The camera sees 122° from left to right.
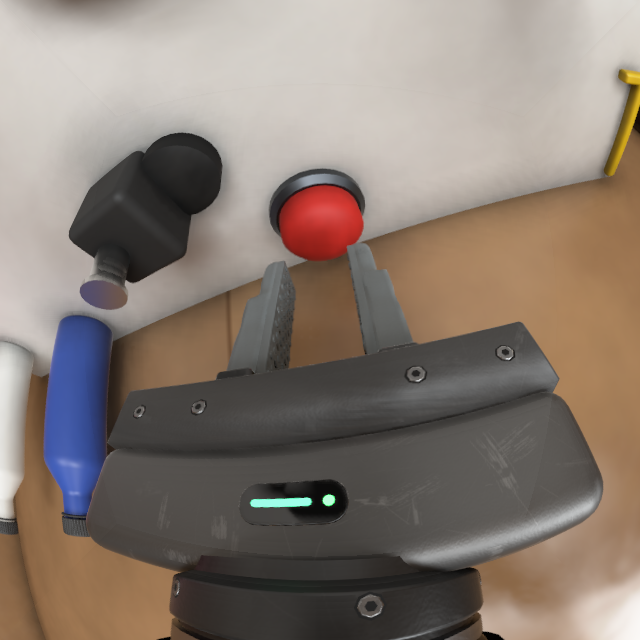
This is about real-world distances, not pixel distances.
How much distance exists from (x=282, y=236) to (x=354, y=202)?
0.158 ft

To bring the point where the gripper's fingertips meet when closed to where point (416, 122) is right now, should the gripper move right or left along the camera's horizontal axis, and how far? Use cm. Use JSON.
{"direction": "right", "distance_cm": 5.5}

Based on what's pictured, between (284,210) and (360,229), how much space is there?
0.157 feet

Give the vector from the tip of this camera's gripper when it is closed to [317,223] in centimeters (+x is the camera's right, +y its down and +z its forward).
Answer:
(-0.1, -2.9, 1.2)

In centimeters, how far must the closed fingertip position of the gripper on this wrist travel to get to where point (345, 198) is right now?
4.9

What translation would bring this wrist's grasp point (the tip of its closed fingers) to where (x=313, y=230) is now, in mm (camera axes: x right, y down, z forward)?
(-4, -25, 15)

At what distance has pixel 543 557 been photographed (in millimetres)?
103

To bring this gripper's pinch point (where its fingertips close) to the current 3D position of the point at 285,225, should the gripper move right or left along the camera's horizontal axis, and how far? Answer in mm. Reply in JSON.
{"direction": "left", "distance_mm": 20}

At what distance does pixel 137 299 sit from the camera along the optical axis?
23.7cm

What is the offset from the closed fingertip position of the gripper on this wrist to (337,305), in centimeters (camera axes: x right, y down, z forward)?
(1.2, 1.5, 6.5)

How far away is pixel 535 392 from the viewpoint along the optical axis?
0.159 feet

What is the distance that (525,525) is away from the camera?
3.0cm

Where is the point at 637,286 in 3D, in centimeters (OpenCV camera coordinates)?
(24.5, -2.6, 13.8)

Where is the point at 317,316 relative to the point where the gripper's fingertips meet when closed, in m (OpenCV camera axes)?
(-0.002, 0.023, 0.066)

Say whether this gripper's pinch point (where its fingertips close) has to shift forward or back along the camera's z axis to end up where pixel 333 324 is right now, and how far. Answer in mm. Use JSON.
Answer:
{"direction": "forward", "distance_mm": 60}

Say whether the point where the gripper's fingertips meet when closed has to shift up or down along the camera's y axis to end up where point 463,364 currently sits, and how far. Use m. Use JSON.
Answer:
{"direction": "down", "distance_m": 0.035}

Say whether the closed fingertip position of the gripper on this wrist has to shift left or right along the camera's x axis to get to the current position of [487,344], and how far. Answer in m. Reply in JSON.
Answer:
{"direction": "right", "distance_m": 0.037}

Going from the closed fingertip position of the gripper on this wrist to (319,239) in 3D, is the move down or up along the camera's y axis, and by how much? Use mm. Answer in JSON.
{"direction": "up", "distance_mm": 21}

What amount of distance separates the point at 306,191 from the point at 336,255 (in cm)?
4.7

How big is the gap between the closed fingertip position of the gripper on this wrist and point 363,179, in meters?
0.07
